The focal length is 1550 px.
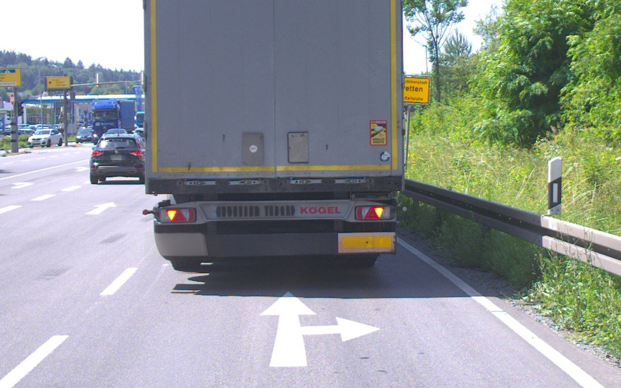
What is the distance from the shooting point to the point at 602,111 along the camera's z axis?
32610 millimetres

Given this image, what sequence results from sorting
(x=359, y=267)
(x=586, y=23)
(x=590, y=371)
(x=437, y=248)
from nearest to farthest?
(x=590, y=371) → (x=359, y=267) → (x=437, y=248) → (x=586, y=23)

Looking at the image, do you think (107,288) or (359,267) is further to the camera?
(359,267)

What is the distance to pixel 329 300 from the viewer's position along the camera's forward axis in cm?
1469

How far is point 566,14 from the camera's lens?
36354 mm

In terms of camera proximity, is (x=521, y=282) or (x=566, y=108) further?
(x=566, y=108)

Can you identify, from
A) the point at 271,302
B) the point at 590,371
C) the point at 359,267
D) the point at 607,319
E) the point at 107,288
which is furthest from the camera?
the point at 359,267

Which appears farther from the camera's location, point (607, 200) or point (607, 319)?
point (607, 200)

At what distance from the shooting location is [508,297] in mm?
14771

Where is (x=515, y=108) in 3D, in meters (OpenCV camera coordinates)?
(5.05, -2.08, 37.97)

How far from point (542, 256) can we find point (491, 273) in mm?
2424

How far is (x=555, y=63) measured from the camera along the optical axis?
37.0m

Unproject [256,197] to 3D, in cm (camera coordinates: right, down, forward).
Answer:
(-65, 4, 1860)

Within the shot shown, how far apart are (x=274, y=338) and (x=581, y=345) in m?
2.31

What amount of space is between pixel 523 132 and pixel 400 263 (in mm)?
18888

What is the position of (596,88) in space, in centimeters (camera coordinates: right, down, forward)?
(659, -242, 3549)

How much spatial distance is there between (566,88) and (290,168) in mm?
22828

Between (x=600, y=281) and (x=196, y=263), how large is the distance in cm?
664

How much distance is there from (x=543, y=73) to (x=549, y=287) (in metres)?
23.1

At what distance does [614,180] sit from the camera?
2492 cm

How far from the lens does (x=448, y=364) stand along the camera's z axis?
10491 millimetres

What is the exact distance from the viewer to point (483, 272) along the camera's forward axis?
17588mm

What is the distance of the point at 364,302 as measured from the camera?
14.4m
